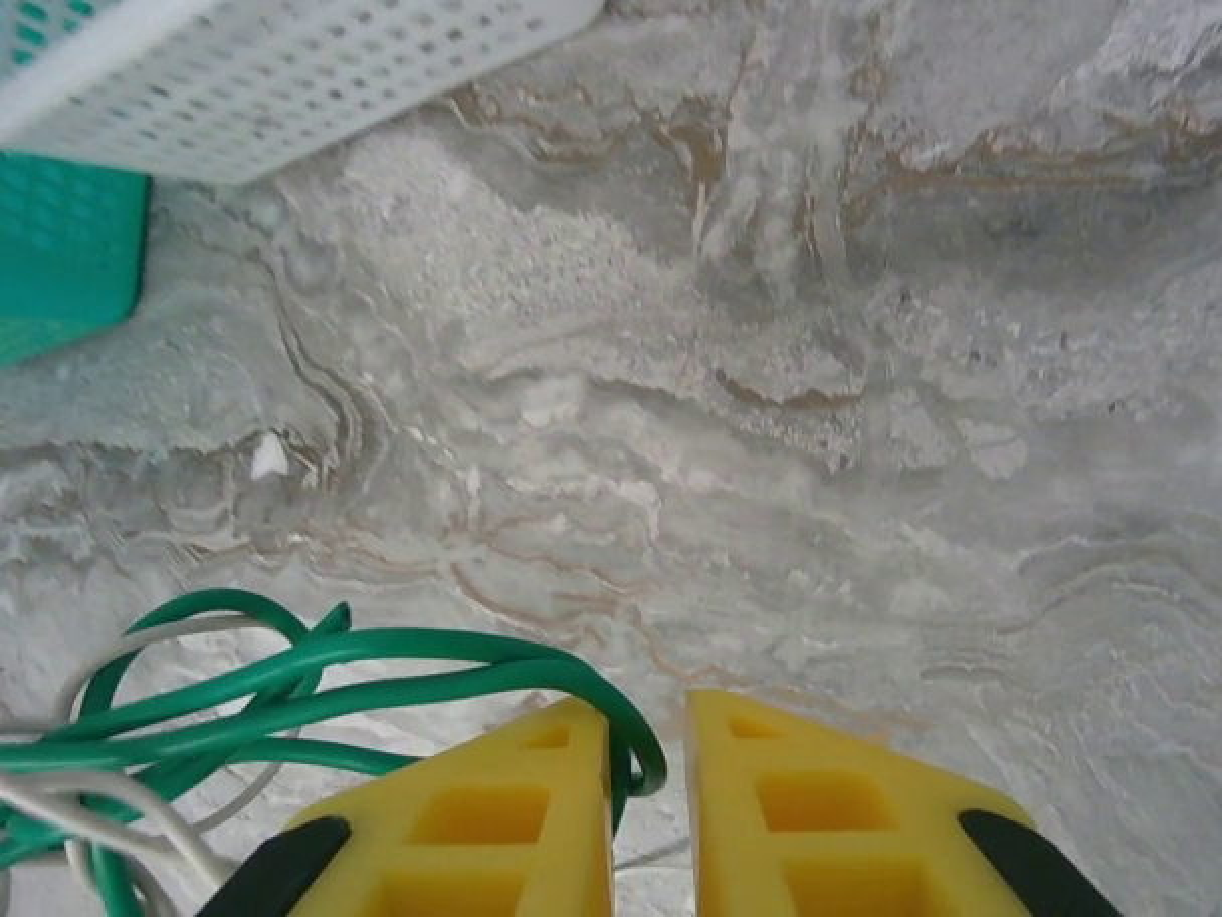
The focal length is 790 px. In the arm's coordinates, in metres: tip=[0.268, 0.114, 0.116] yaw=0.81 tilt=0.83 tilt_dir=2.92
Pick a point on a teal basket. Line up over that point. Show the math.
Teal basket: pixel (73, 222)
Where the gripper would land: (875, 680)
Offset right in the picture ≈ -0.314 m
Offset up in the picture ≈ 0.187 m
Picture right, in the arm's axes = (cos(yaw), sin(yaw)) = (cos(0.81), sin(0.81)) = (0.689, 0.724)
Picture up, in the arm's axes = (-sin(yaw), cos(yaw)) = (-0.724, 0.689)
Move = offset right · picture right + offset up · picture up = -0.314 · (0.689, 0.724) + 0.187 · (-0.724, 0.689) = (-0.352, -0.098) m
Target = tip + move = (0.268, 0.114) + (-0.352, -0.098) = (-0.084, 0.016) m
Distance to move = √((-0.352)² + (-0.098)²) = 0.365 m
Already lined up (within 0.02 m)? 0.365 ≥ 0.02, so no
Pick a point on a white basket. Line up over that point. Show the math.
White basket: pixel (216, 67)
Where the gripper would land: (875, 680)
Offset right in the picture ≈ -0.155 m
Offset up in the picture ≈ 0.174 m
Picture right, in the arm's axes = (cos(yaw), sin(yaw)) = (cos(0.81), sin(0.81)) = (0.689, 0.724)
Picture up, in the arm's axes = (-sin(yaw), cos(yaw)) = (-0.724, 0.689)
Move = offset right · picture right + offset up · picture up = -0.155 · (0.689, 0.724) + 0.174 · (-0.724, 0.689) = (-0.233, 0.008) m
Target = tip + move = (0.268, 0.114) + (-0.233, 0.008) = (0.035, 0.122) m
Distance to move = √((-0.233)² + 0.008²) = 0.233 m
Already lined up (within 0.02 m)? 0.233 ≥ 0.02, so no
